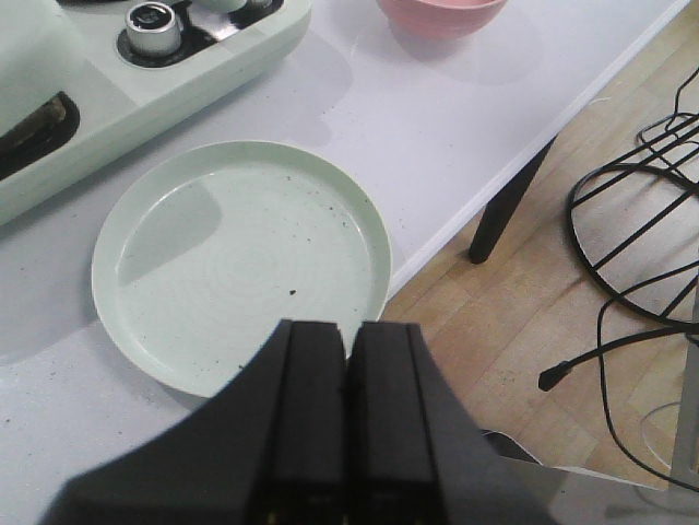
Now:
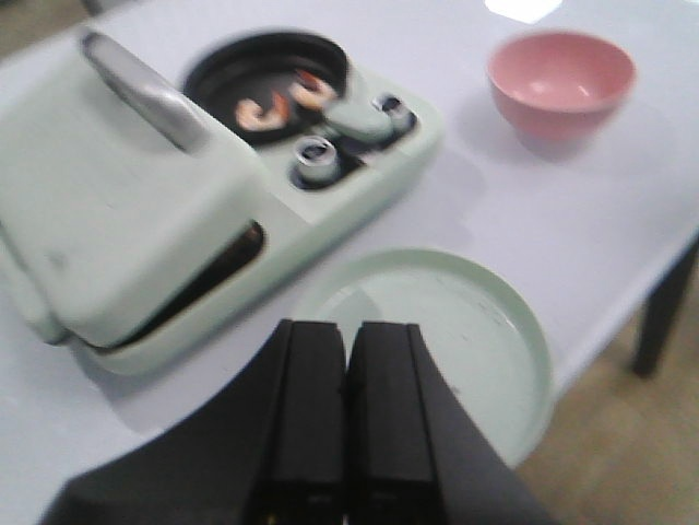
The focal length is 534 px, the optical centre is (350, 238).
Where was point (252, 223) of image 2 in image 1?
[61, 97]
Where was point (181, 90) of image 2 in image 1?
out of view
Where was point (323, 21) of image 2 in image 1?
out of view
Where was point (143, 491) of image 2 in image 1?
on the gripper
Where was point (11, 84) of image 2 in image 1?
out of view
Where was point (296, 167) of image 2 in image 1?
[124, 32]
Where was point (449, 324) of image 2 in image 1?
[296, 227]
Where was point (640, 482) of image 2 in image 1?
[460, 351]
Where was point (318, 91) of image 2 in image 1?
out of view
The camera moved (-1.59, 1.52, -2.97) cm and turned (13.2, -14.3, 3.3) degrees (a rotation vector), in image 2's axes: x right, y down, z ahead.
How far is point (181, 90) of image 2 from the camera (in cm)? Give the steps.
Same point in image 1: out of view, so can't triangulate
Estimated depth: about 51.5 cm
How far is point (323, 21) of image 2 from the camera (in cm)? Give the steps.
Same point in image 1: out of view, so can't triangulate
Estimated depth: about 75.0 cm
